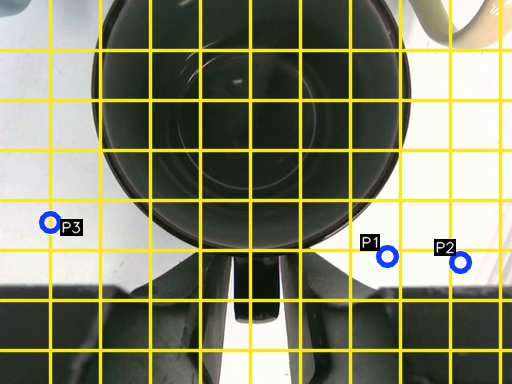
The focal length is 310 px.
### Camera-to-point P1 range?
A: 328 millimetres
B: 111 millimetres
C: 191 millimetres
C

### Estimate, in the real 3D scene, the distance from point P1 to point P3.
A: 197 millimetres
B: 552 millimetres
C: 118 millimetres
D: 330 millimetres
A

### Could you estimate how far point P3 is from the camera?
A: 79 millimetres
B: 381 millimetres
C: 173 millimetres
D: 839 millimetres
C

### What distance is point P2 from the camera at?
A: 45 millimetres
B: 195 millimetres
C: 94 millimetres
B

